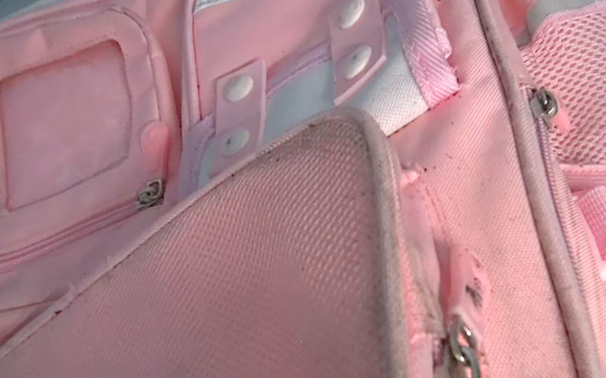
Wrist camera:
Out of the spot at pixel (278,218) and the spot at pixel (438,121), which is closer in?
The spot at pixel (278,218).
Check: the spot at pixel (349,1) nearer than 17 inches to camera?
Yes.
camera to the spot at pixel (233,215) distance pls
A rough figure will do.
6 inches.
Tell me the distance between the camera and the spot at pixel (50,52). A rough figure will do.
13 inches.
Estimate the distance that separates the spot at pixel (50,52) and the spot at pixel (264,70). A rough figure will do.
5 inches.
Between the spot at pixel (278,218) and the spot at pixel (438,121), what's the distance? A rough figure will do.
3 inches.
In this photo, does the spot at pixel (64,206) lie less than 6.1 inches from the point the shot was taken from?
No.
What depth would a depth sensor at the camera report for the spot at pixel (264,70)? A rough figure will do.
10 inches.
